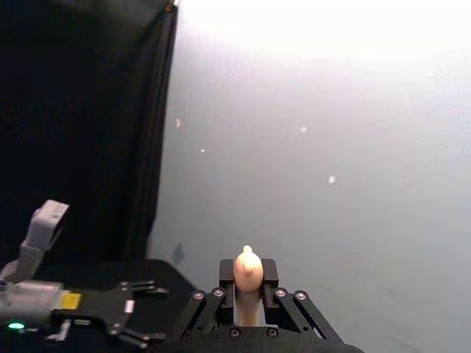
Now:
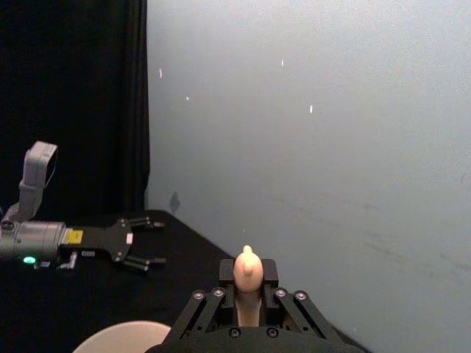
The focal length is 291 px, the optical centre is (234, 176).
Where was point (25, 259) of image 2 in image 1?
[11, 325]
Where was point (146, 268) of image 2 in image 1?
[143, 346]
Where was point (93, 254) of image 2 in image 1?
[87, 322]
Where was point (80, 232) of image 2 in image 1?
[77, 295]
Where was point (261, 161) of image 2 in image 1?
[275, 225]
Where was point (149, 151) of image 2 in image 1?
[157, 197]
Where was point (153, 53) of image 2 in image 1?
[172, 103]
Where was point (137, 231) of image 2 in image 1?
[139, 296]
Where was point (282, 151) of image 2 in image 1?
[299, 217]
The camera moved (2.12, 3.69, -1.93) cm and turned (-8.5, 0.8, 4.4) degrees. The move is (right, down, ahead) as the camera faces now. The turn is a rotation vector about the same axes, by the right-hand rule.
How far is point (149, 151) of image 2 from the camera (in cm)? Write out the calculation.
In image 1: (157, 197)
Lens distortion: small
Corrected for the turn = (157, 197) rotated by (8.5, -0.8, -4.4) degrees = (153, 160)
Shift in y = 160 - 151 = 9 px, too small to triangulate
Depth ≈ 105.1 cm
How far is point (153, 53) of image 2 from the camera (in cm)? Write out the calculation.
In image 1: (172, 103)
Lens distortion: small
Corrected for the turn = (172, 103) rotated by (8.5, -0.8, -4.4) degrees = (157, 60)
Shift in y = 60 - 53 = 7 px, too small to triangulate
Depth ≈ 98.2 cm
